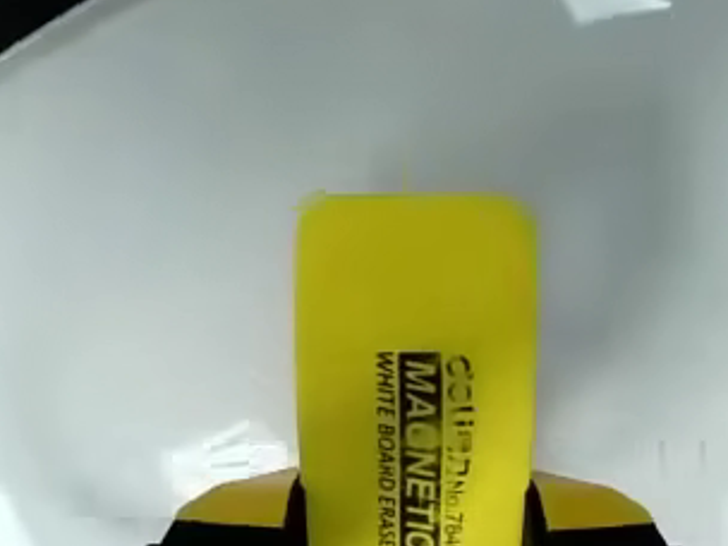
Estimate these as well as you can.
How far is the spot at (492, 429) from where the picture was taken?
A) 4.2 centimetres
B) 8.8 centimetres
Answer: B
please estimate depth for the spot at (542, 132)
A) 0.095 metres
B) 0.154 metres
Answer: B
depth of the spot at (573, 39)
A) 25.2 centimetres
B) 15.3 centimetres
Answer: B
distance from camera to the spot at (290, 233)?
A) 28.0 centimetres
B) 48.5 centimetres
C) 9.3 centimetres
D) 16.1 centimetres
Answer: D
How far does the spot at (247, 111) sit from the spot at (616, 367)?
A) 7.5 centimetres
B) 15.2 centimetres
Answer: B
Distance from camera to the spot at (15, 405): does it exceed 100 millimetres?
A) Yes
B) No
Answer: A
